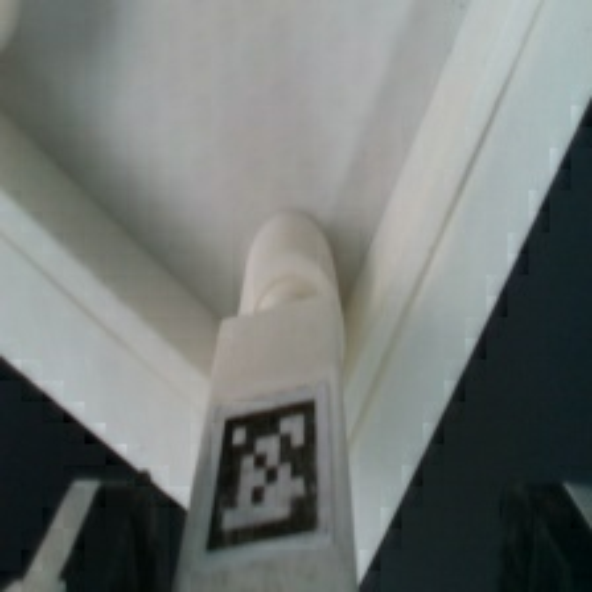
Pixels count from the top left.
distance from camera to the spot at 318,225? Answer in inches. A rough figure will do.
6 in

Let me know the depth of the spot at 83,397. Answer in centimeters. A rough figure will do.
13 cm

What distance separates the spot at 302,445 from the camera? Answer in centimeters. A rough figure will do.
8 cm

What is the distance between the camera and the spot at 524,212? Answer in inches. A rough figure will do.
5 in

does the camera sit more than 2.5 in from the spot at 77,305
Yes

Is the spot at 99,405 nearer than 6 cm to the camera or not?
No

